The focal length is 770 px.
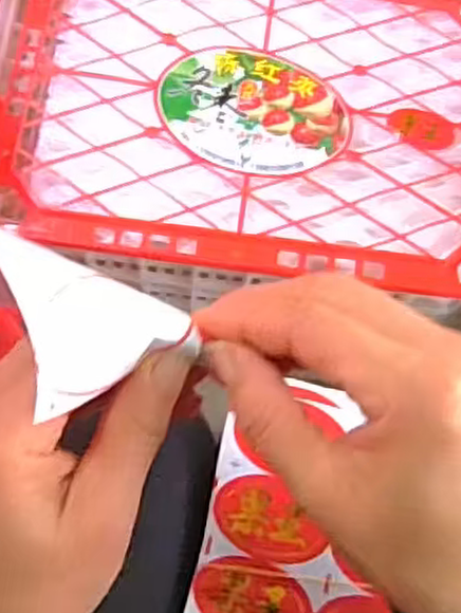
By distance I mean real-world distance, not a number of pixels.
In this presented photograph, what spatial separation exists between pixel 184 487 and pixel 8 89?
0.415 metres

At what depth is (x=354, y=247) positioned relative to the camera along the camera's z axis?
594 mm

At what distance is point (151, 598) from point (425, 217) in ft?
1.165

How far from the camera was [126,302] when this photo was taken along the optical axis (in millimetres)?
235

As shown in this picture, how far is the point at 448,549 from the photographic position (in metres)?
0.220

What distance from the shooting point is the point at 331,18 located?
651 millimetres

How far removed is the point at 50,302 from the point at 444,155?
47.5cm

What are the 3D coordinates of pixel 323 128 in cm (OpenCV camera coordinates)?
(7.5, -14.7, 61.5)

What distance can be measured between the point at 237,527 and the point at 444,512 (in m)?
0.188

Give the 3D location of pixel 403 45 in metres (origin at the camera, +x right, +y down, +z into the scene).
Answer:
(0.151, -0.229, 0.653)

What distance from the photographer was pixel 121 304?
0.233 m

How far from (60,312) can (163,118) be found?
1.405 ft

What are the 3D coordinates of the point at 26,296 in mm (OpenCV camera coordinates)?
(-56, -3, 210)

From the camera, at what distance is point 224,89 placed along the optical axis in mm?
623

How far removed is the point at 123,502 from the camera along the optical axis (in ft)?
0.798

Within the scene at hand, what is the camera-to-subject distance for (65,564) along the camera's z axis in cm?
23.5

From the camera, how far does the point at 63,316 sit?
21.7 cm
